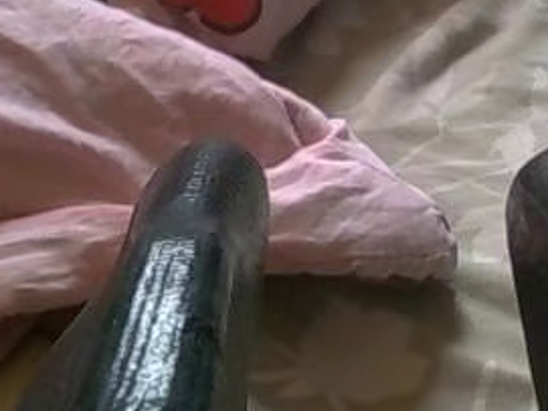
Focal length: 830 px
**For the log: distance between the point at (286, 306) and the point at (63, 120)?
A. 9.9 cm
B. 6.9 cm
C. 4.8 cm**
A. 9.9 cm

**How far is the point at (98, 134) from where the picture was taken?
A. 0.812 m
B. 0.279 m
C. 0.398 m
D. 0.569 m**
B. 0.279 m

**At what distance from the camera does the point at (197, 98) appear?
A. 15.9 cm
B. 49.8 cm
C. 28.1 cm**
C. 28.1 cm

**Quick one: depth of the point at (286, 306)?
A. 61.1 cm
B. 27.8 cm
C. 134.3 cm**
B. 27.8 cm

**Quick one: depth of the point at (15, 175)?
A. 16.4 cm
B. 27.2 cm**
B. 27.2 cm

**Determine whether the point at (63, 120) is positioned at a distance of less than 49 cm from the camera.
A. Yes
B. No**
A. Yes

